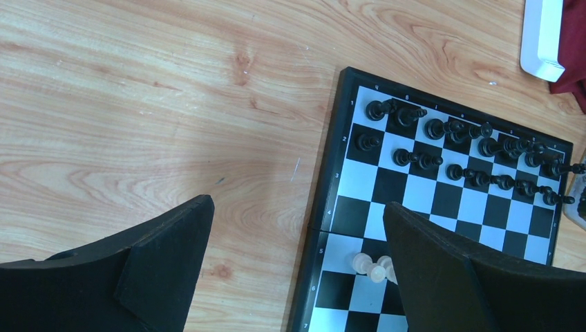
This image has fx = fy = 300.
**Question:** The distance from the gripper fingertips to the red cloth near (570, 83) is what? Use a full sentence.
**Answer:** Distance from the claw tips to the red cloth near (570, 83) is estimated at 14.0 inches.

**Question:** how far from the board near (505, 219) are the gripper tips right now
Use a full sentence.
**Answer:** The gap from the gripper tips to the board near (505, 219) is around 10.3 inches.

